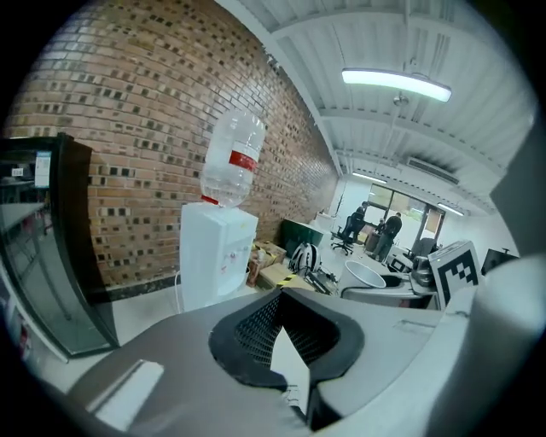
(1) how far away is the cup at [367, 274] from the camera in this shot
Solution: 0.19 m
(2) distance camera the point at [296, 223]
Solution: 1.77 m
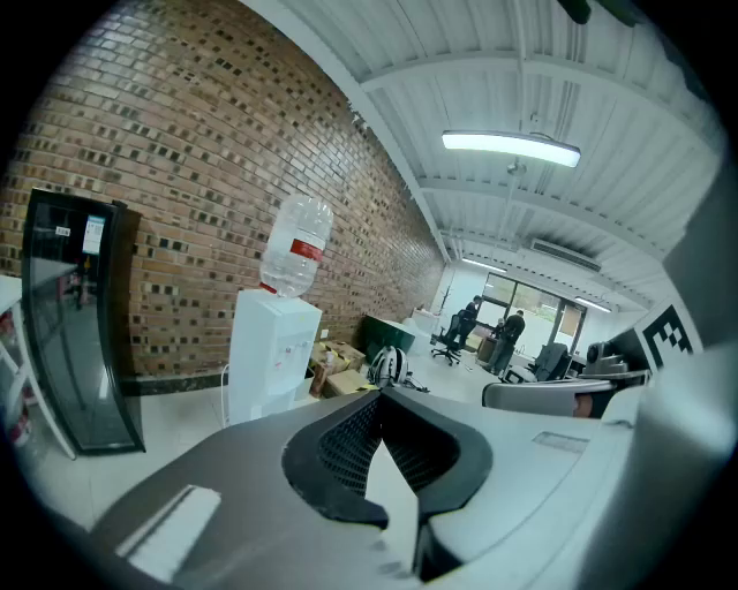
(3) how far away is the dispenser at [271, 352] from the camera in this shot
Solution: 0.58 m
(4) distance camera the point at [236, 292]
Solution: 0.92 m
